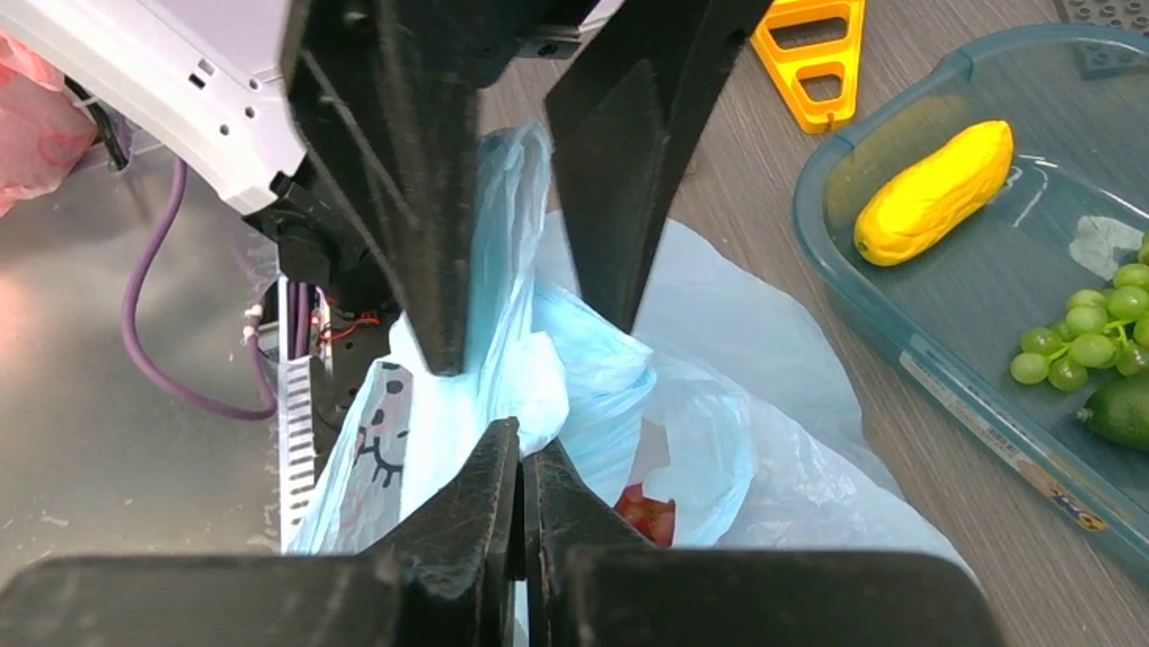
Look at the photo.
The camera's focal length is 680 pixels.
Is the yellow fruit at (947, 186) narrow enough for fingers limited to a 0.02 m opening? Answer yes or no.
No

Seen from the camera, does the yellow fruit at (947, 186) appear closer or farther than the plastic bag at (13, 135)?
Closer

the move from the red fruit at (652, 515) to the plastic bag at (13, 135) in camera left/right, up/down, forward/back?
0.522 m to the left, 0.261 m up, 0.395 m forward

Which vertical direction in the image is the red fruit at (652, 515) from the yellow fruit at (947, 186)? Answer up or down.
Down

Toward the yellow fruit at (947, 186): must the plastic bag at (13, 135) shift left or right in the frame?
Right

